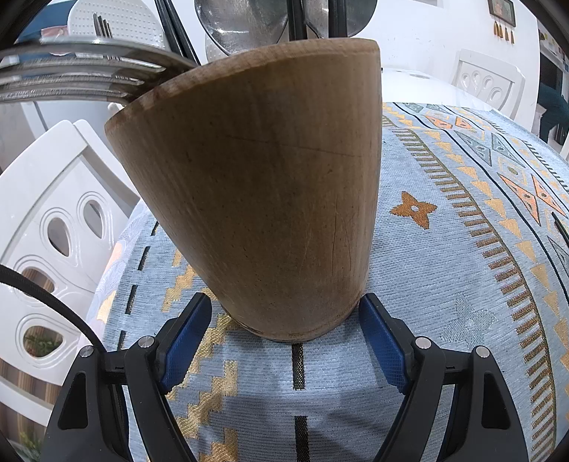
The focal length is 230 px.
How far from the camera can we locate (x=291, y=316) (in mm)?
90

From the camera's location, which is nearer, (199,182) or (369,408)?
(199,182)

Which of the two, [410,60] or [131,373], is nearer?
[131,373]

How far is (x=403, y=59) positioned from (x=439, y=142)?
0.891 m

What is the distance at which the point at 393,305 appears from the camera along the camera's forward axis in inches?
4.63

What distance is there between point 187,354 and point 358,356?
0.083m

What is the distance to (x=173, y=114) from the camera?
0.117ft

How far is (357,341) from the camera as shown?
0.108 m

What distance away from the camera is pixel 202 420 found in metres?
0.085

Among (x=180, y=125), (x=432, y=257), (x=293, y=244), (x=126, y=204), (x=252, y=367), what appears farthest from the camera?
(x=126, y=204)

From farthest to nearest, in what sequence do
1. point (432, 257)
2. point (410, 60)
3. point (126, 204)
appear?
point (410, 60), point (126, 204), point (432, 257)

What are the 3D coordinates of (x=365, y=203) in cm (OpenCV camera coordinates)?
(2.4, -0.8, 6.5)

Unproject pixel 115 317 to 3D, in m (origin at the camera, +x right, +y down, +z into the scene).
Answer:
(-0.133, 0.068, 0.134)

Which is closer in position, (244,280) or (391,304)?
(244,280)

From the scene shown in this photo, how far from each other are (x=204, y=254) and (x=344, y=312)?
76 mm

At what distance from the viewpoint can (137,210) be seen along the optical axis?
23.9 centimetres

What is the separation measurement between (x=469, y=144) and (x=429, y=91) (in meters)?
0.379

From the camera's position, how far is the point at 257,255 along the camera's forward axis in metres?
0.063

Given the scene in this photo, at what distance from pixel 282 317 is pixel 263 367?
0.041 meters

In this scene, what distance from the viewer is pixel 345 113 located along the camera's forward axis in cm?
4.2

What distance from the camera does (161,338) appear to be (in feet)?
0.236

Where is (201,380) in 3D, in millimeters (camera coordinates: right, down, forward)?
(-46, 84, 102)

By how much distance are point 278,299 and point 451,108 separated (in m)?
0.542
